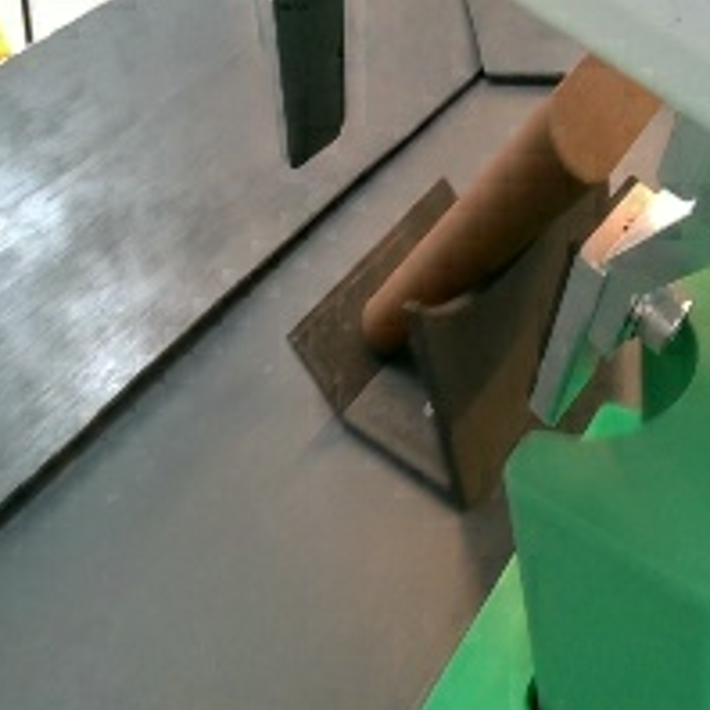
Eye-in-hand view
Q1. What depth would a depth sensor at the camera report for the spot at pixel 310,701, in metres?
A1. About 0.196 m.

Q2. Please tell me whether the spot at pixel 399,561 or the spot at pixel 231,73 is farther from the camera.
A2. The spot at pixel 231,73.

Q3. What is the distance between the camera and the spot at pixel 356,607, in metres?
A3. About 0.213 m.

Q4. between the spot at pixel 285,41 and the spot at pixel 489,424 which is further from camera
A4. The spot at pixel 489,424.

Q5. what is distance of the spot at pixel 650,489 to the camera
Report lengths in metres.
A5. About 0.088 m.

